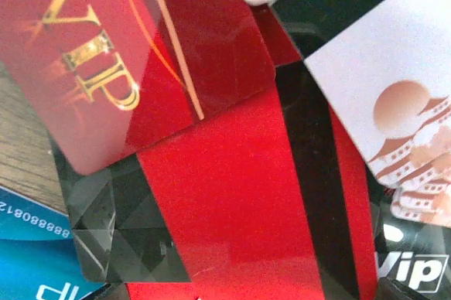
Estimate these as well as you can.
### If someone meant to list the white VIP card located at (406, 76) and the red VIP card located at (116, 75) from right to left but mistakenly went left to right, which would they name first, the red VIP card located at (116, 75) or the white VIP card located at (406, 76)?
the red VIP card

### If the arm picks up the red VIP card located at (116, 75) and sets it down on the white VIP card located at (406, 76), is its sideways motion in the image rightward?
yes

